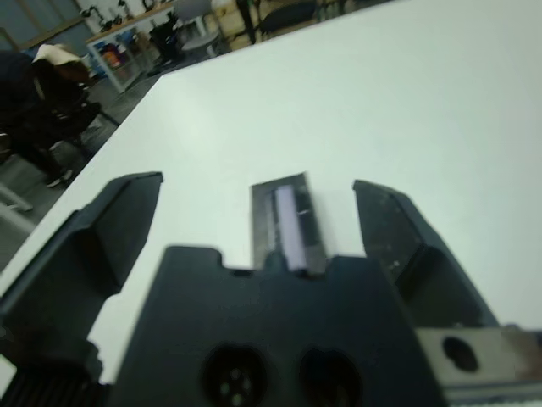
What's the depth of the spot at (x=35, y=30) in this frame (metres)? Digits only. 3.431
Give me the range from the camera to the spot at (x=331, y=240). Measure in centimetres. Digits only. 23.2
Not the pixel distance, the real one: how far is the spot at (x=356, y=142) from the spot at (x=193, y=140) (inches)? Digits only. 10.5
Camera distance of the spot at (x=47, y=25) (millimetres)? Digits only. 3457
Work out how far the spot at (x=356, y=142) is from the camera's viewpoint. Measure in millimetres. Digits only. 305
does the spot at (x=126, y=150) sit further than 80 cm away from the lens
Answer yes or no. no
